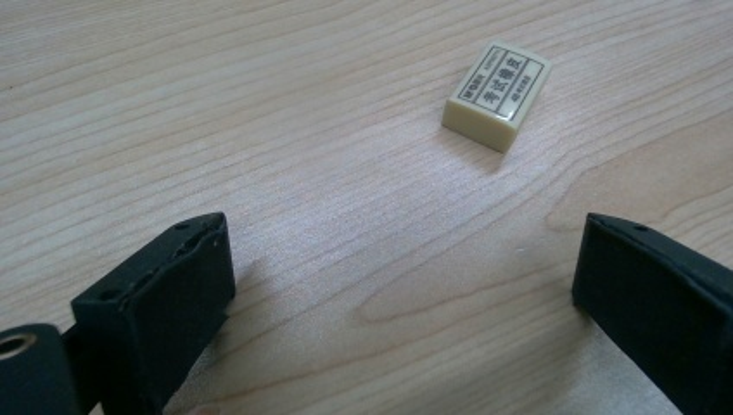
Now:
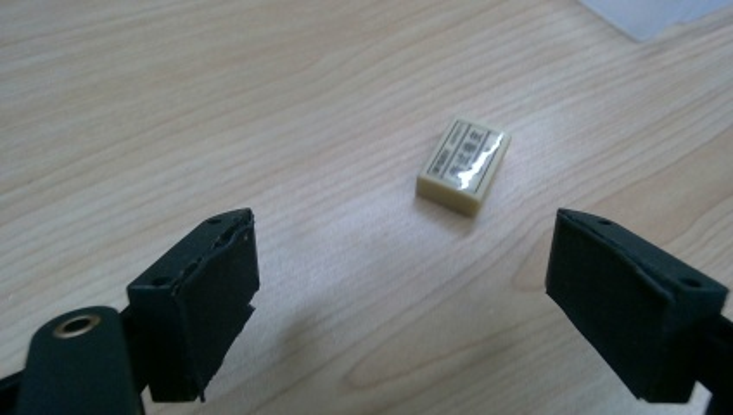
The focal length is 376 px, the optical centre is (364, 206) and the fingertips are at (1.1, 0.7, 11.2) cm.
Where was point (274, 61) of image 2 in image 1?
out of view
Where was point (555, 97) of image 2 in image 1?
[598, 36]
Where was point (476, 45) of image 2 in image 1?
out of view
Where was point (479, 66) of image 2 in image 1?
out of view
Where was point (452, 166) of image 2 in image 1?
[486, 92]
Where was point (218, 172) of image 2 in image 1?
[223, 90]
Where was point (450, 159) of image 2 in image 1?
[484, 85]
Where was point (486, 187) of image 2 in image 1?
[521, 120]
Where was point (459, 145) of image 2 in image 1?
[495, 71]
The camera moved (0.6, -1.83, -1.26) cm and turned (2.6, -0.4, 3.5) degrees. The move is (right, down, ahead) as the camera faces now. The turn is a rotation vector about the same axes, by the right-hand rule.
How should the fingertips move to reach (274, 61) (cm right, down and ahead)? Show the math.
In image 1: out of view, so can't triangulate
Estimated depth: about 17.6 cm
Right of the camera = (x - centre x) * depth / focal length = (274 - 364) * 17.6 / 376 = -4.2 cm
Down from the camera = (y - centre y) * depth / focal length = (61 - 206) * 17.6 / 376 = -6.8 cm
From the fingertips = (right, down, depth) - fingertips = (-4.2, -6.8, 17.6) - (1.1, 0.7, 11.2) = (-5.3, -7.5, 6.4) cm
Is that point where the fingertips would close? no
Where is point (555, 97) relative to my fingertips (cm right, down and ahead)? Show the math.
In image 1: (598, 36)
Lens distortion: small
Without the rotation = (598, 36) rotated by (-2.6, 0.4, -3.5) degrees = (587, 42)
Shift in y = 42 - 97 = -55 px
Pixels from centre = 42 - 206 = -164 px
Depth = (focal length * move down - pixels from centre * move ahead) / shift = (376 * (-1.83) - (-164) * (-1.26)) / (-55) = (-688.08 - 206.64) / (-55) = -894.72 / (-55) = 16.3 cm
Right of the camera = (x - centre x) * depth / focal length = (555 - 364) * 16.3 / 376 = 8.3 cm
Down from the camera = (y - centre y) * depth / focal length = (97 - 206) * 16.3 / 376 = -4.7 cm
From the fingertips = (right, down, depth) - fingertips = (8.3, -4.7, 16.3) - (1.1, 0.7, 11.2) = (7.2, -5.4, 5.1) cm
Is that point where the fingertips would close? no
